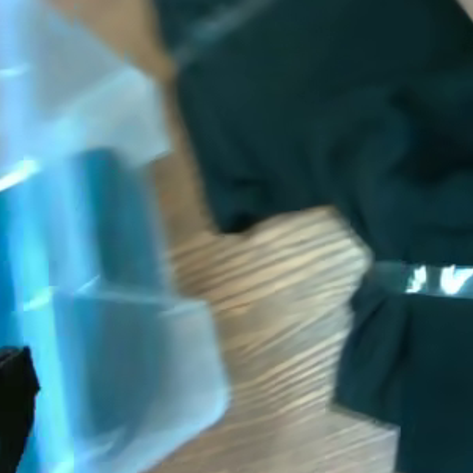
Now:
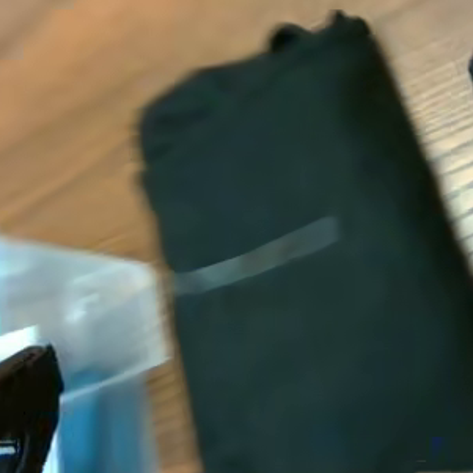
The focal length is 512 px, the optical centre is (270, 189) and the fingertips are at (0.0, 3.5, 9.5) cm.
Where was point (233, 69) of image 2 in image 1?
out of view
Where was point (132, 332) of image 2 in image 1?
[138, 131]
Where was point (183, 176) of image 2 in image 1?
out of view
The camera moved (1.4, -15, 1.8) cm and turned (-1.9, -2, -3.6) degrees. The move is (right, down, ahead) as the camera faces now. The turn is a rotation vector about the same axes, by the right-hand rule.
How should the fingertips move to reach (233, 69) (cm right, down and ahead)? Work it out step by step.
Same point in image 1: out of view, so can't triangulate
Estimated depth ≈ 29.0 cm
Right of the camera = (x - centre x) · depth / focal length = (233 - 270) · 29.0 / 512 = -2.1 cm
Down from the camera = (y - centre y) · depth / focal length = (69 - 189) · 29.0 / 512 = -6.8 cm
From the fingertips = (right, down, depth) - fingertips = (-2.1, -6.8, 29.0) - (0.0, 3.5, 9.5) = (-2.1, -10.3, 19.5) cm
If I closed now, would that point be between the fingertips? no
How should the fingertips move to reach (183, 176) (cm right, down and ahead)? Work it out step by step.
Same point in image 1: out of view, so can't triangulate
Estimated depth ≈ 29.0 cm
Right of the camera = (x - centre x) · depth / focal length = (183 - 270) · 29.0 / 512 = -4.9 cm
Down from the camera = (y - centre y) · depth / focal length = (176 - 189) · 29.0 / 512 = -0.7 cm
From the fingertips = (right, down, depth) - fingertips = (-4.9, -0.7, 29.0) - (0.0, 3.5, 9.5) = (-4.9, -4.2, 19.5) cm
If I closed now, would that point be between the fingertips? no
